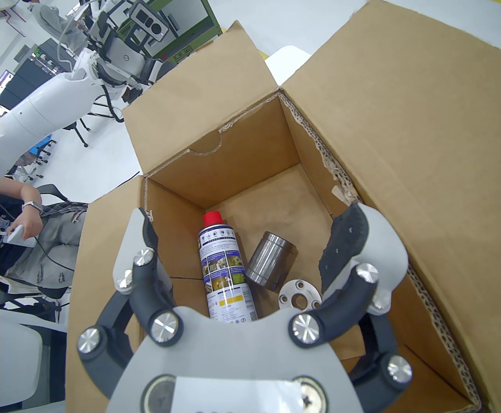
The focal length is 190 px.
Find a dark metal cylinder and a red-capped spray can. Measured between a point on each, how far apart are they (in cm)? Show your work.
Dark metal cylinder: at (270, 260), depth ~ 25.8 cm
Red-capped spray can: at (227, 265), depth ~ 26.7 cm
Offset in the image plane ~ 6.1 cm
Depth offset = 26.7 - 25.8 = 0.9 cm
Straight-line distance = sqrt(offset in the image plane**2 + depth offset**2) = sqrt(6.1**2 + 0.9**2) = 6.2 cm
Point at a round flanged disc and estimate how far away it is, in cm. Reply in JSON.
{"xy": [300, 297], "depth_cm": 25.3}
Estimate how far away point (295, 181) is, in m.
0.334
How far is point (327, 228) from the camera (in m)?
0.280
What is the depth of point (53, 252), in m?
0.710
